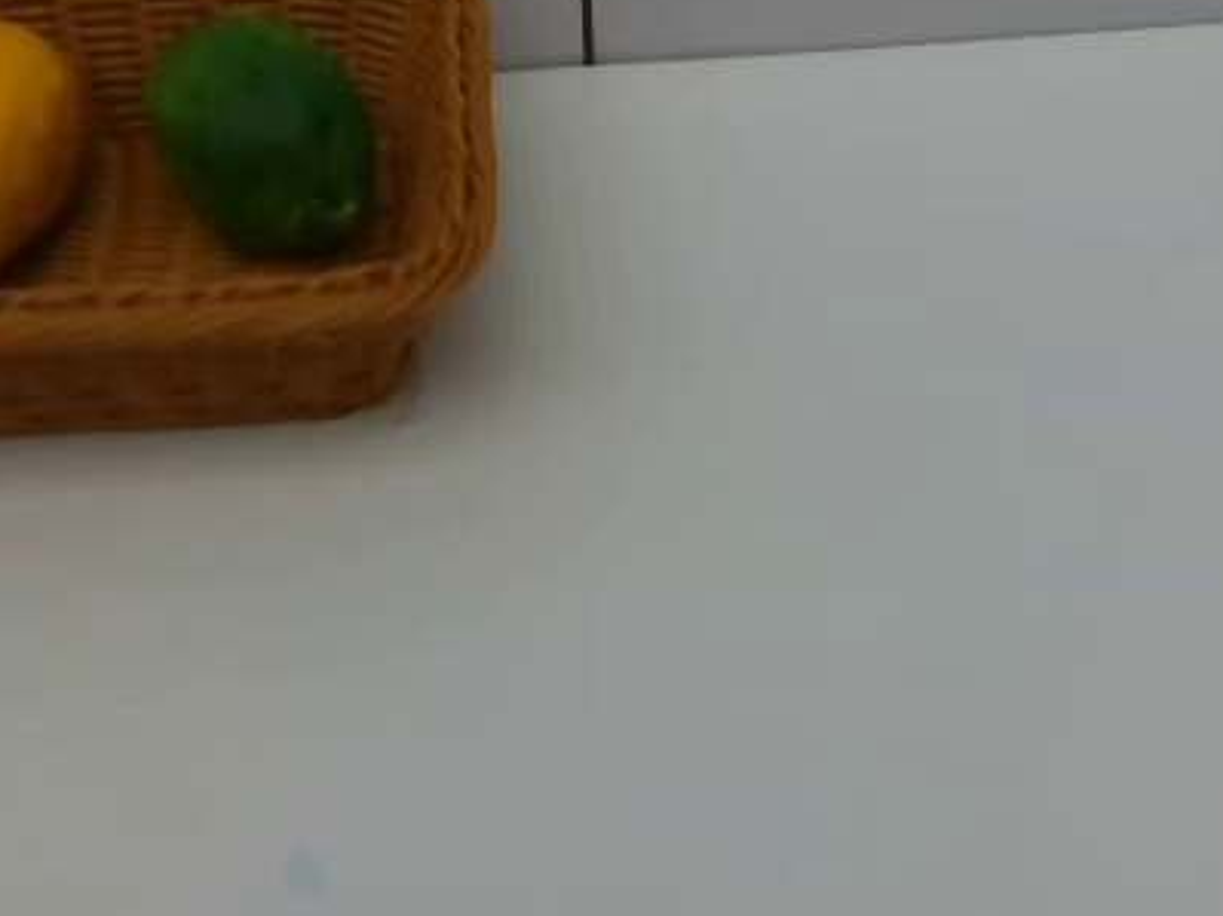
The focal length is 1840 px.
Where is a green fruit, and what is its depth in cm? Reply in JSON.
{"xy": [259, 121], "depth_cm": 55.8}
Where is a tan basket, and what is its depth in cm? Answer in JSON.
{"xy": [124, 326], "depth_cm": 48.9}
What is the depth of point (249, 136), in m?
0.56
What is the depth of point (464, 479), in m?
0.53
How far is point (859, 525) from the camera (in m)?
0.51
